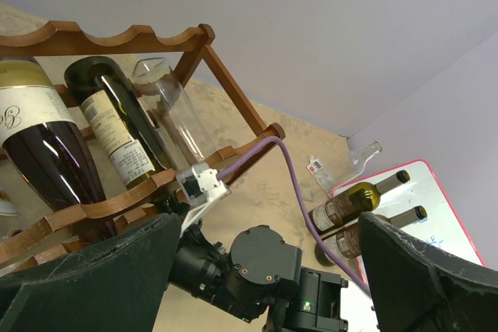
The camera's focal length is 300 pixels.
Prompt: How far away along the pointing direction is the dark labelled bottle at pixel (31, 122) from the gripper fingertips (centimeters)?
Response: 17.0 centimeters.

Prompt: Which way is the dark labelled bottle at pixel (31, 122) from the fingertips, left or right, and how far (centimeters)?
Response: 26.4 centimeters to the left.

